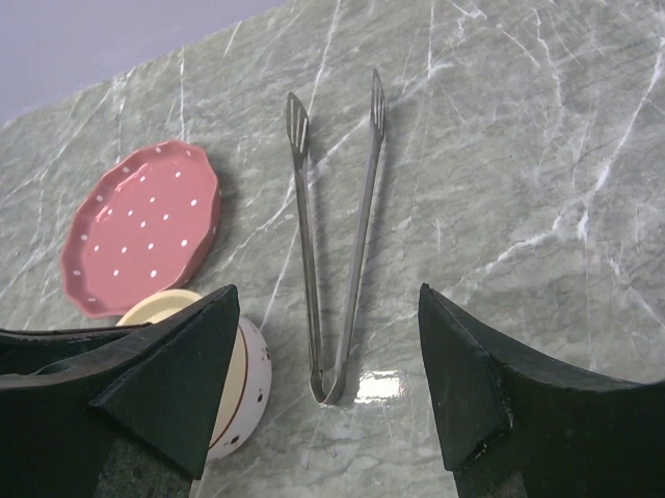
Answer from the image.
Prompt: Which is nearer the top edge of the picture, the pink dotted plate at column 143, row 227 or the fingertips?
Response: the pink dotted plate at column 143, row 227

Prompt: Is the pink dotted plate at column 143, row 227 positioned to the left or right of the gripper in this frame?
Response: left

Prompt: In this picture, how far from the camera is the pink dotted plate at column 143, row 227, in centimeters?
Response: roughly 41.8 centimeters

